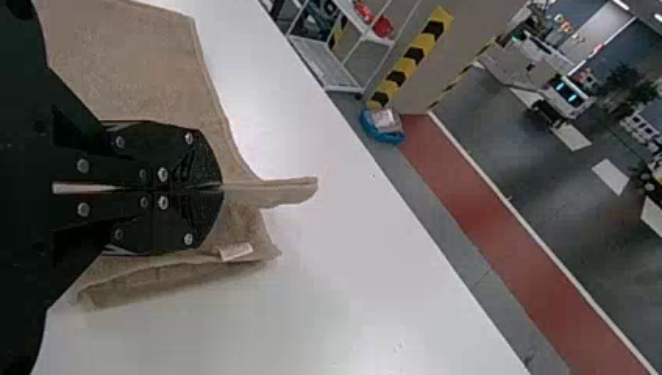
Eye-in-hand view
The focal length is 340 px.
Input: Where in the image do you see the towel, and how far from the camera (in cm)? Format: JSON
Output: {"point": [141, 58], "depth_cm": 38.4}
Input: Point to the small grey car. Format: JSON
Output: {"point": null}
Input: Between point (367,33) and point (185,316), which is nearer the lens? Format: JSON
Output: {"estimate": "point (185,316)"}
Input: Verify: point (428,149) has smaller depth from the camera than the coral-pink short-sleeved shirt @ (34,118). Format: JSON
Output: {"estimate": null}
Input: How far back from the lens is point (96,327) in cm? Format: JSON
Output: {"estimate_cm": 22.6}
